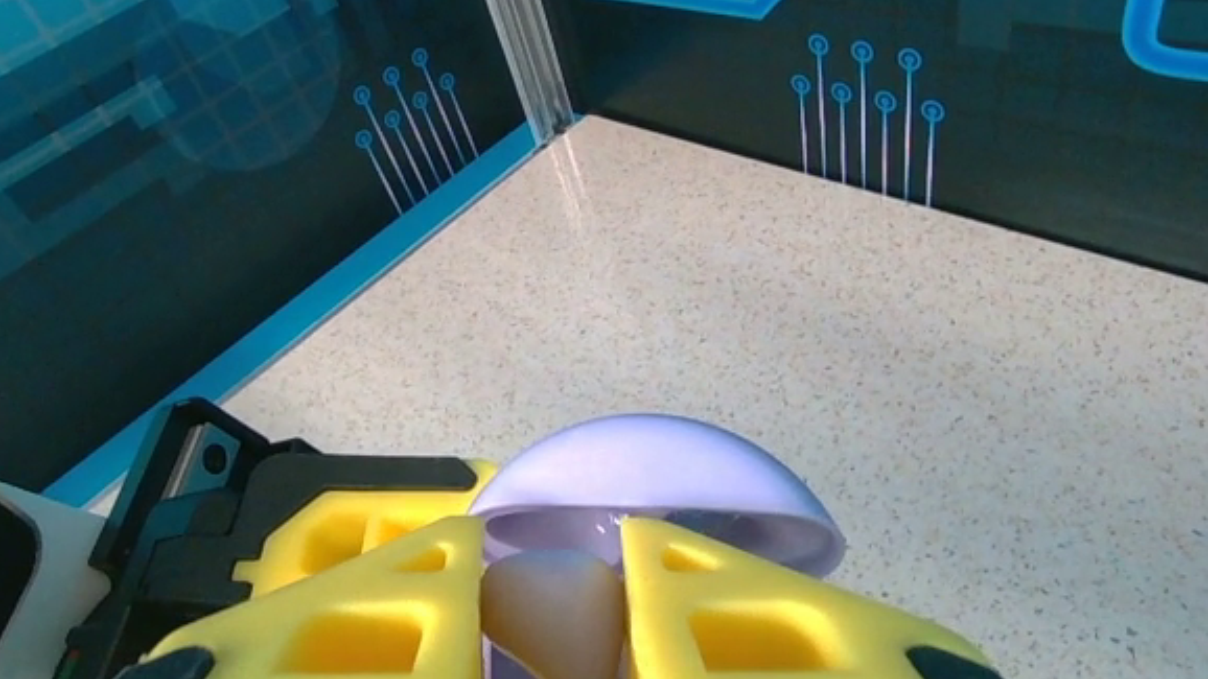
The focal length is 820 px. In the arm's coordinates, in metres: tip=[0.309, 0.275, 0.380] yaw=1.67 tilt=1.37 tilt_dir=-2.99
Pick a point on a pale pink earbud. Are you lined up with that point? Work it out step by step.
Pale pink earbud: at (571, 627)
Going straight down, the gripper lands at: (554, 560)
Gap right in the image ≈ 0.002 m
Gap up in the image ≈ -0.009 m
Image right, in the arm's axes = (cos(yaw), sin(yaw)) = (cos(1.67), sin(1.67)) = (-0.099, 0.995)
Image up, in the arm's axes = (-sin(yaw), cos(yaw)) = (-0.995, -0.099)
Move = gap right × image right + gap up × image up = 0.002 × (-0.099, 0.995) + (-0.009) × (-0.995, -0.099) = (0.009, 0.003) m
Target = tip + move = (0.309, 0.275) + (0.009, 0.003) = (0.318, 0.278) m
Distance to move = √(0.009² + 0.003²) = 0.009 m
Lined up (within 0.02 m)? 0.009 < 0.02, so yes
